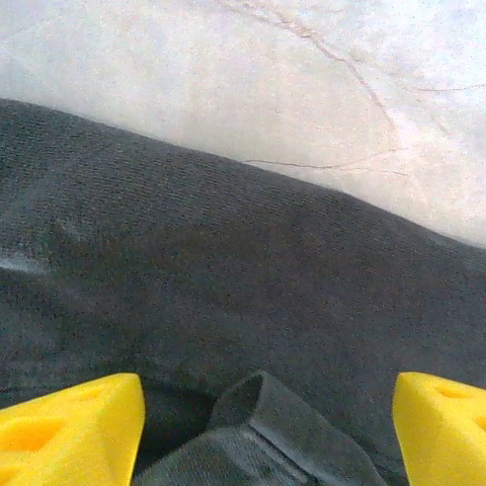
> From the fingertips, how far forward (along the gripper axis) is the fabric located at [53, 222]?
Still 0.028 m.
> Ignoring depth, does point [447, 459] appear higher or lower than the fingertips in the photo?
In the photo, point [447, 459] appears lower than the fingertips.
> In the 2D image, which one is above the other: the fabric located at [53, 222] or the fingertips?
In the 2D image, the fabric located at [53, 222] is above the fingertips.
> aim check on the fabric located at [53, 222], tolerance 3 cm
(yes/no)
No.
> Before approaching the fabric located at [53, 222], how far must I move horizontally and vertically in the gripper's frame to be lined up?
Go 0.056 m left and 0.032 m up.
